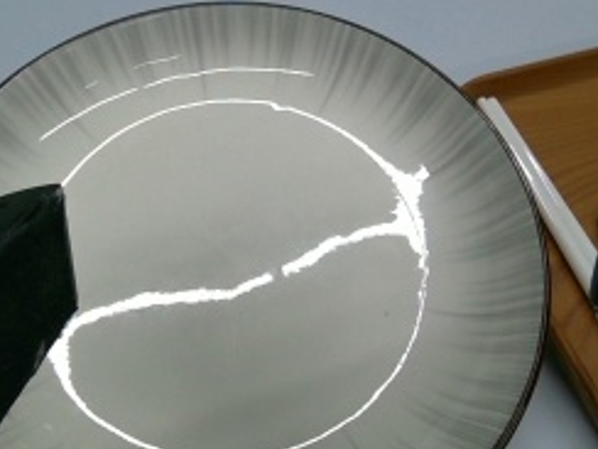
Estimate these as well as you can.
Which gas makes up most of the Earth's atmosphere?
Nitrogen makes up most of the Earth's atmosphere.
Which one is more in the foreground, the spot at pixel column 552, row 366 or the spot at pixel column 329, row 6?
spot at pixel column 552, row 366
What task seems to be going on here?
The gripper seems to be reaching over a plate, perhaps to pick it up or work on it, but the exact task isn't clear.
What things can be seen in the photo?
There is a large round grey plate with a dark rim, a brown wooden-looking tray with a long white object on it, and a dark gripper finger at the left edge.
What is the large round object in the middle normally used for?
It is normally used for serving or holding food.
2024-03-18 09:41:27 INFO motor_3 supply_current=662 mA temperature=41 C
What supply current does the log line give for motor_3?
The log line gives a supply current of 662 mA.
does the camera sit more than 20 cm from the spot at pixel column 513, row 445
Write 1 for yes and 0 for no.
0
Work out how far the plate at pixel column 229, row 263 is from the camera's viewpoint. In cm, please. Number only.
17.3
